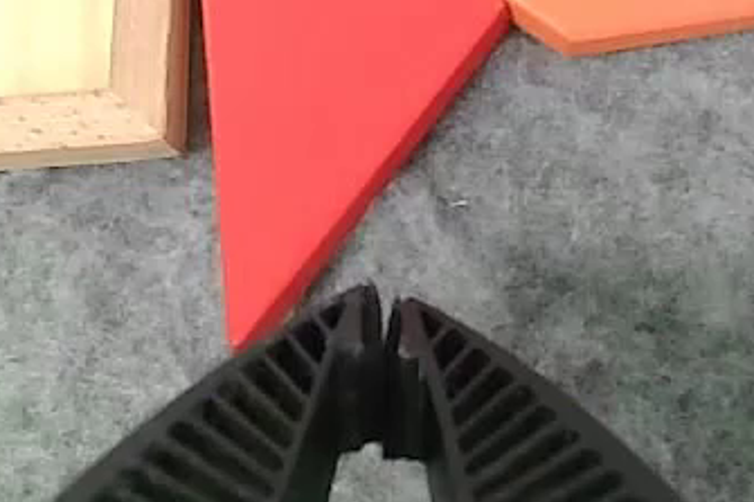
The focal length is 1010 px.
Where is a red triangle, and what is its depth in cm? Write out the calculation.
Position in the image: (343, 34)
Edge pixels: (207, 80), (483, 58)
Size in pixels = √((483 - 207)² + (80 - 58)²) = 277 px
Actual size ≈ 4.4 cm
Distance = focal length × actual size / size in pixels = 1010 × 4.4 / 277 = 16.0 cm
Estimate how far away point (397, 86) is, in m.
0.159
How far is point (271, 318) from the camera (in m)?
0.153
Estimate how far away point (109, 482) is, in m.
0.092
